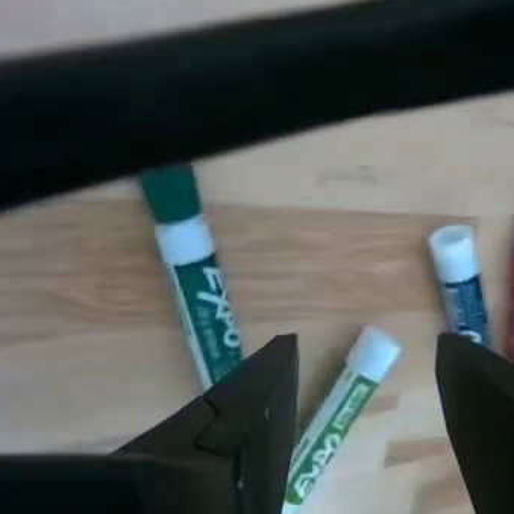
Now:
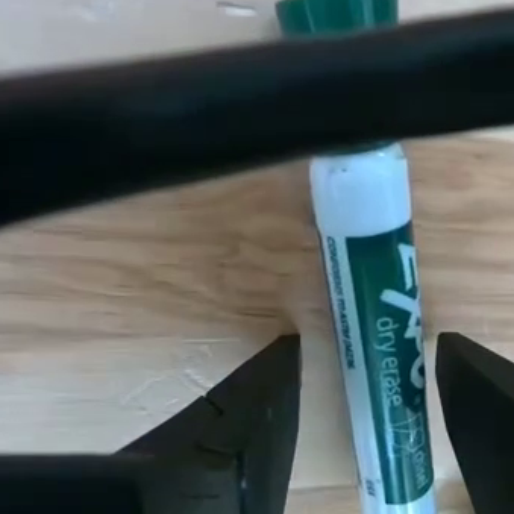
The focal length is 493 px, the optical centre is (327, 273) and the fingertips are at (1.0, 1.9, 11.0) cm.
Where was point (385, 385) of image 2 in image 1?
[208, 345]
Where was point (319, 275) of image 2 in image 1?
[166, 288]
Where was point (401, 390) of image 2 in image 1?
[219, 348]
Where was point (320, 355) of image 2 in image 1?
[172, 335]
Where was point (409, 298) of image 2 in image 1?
[216, 296]
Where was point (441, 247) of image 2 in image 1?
[239, 266]
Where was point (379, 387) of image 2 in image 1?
[208, 345]
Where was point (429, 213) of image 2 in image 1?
[228, 248]
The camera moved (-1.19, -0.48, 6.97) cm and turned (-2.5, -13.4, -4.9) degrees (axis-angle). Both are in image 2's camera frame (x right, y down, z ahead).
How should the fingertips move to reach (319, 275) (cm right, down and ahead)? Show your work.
In image 1: (166, 288)
Lens distortion: small
Without the rotation = (166, 288) rotated by (2.5, 13.4, 4.9) degrees = (287, 258)
Parallax in x = 287 - 319 = -32 px
Pixels from centre = 287 - 327 = -40 px
Depth = (focal length * move right - pixels from centre * move ahead) / parallax = (493 * (-1.19) - (-40) * 6.97) / (-32) = (-586.67 - (-278.8)) / (-32) = -307.87 / (-32) = 9.6 cm
Right of the camera = (x - centre x) * depth / focal length = (319 - 327) * 9.6 / 493 = -0.2 cm
Down from the camera = (y - centre y) * depth / focal length = (275 - 273) * 9.6 / 493 = 0.0 cm
From the fingertips = (right, down, depth) - fingertips = (-0.2, 0.0, 9.6) - (1.0, 1.9, 11.0) = (-1.2, -1.9, -1.4) cm
Between the fingers? no
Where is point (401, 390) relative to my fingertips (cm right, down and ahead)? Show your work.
In image 1: (219, 348)
Lens distortion: small
Without the rotation = (219, 348) rotated by (2.5, 13.4, 4.9) degrees = (331, 320)
Parallax in x = 331 - 401 = -70 px
Pixels from centre = 331 - 327 = 4 px
Depth = (focal length * move right - pixels from centre * move ahead) / parallax = (493 * (-1.19) - 4 * 6.97) / (-70) = (-586.67 - 27.88) / (-70) = -614.55 / (-70) = 8.8 cm
Right of the camera = (x - centre x) * depth / focal length = (401 - 327) * 8.8 / 493 = 1.3 cm
Down from the camera = (y - centre y) * depth / focal length = (390 - 273) * 8.8 / 493 = 2.1 cm
From the fingertips = (right, down, depth) - fingertips = (1.3, 2.1, 8.8) - (1.0, 1.9, 11.0) = (0.3, 0.2, -2.2) cm
Between the fingers? yes
